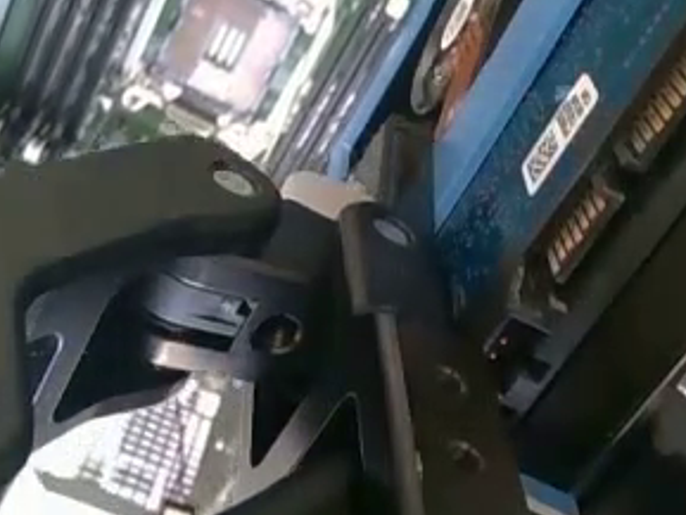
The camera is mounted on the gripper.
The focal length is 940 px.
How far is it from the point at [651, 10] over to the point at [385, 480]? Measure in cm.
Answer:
About 5.8 cm, straight-line.
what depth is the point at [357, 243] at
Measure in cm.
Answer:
The depth is 10.7 cm.
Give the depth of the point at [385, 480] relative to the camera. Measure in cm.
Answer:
7.7 cm or so.
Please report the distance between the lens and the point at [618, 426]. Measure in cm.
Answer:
Approximately 10.3 cm.
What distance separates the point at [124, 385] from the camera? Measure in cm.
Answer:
Roughly 10.0 cm.
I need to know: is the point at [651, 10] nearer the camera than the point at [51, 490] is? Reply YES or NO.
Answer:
YES
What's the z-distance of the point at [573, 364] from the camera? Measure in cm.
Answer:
I'd say 10.3 cm.
